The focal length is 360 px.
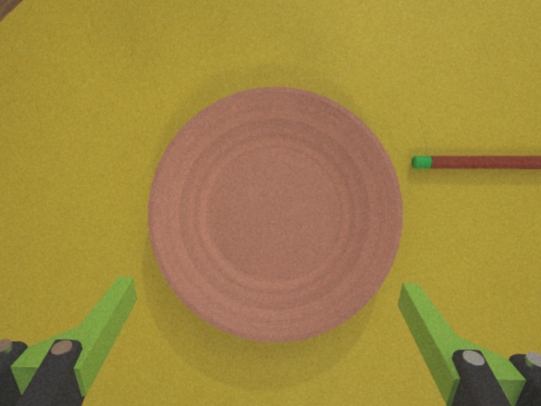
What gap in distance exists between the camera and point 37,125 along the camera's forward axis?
25.2 cm

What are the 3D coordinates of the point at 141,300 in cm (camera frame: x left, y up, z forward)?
(8.7, -6.6, 24.0)

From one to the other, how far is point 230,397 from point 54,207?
17.8 centimetres

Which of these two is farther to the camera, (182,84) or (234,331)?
(182,84)

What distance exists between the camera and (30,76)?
0.833 ft

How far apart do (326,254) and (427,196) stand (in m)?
0.073

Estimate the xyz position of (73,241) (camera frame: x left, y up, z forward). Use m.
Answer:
(0.137, -0.027, 0.246)

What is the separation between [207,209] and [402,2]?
0.601 ft

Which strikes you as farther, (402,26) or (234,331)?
(402,26)

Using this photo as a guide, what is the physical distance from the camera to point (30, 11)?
0.256 meters

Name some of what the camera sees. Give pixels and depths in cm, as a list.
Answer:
- pencil (485, 162): 21.8 cm
- plate (275, 214): 23.1 cm

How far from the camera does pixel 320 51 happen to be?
9.32 inches

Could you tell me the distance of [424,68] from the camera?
231 mm

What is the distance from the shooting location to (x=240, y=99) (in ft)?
0.713

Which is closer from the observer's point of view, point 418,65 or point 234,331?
point 234,331

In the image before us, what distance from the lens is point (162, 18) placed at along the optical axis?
247 millimetres

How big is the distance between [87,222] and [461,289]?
249mm

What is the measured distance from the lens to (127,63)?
24.8cm
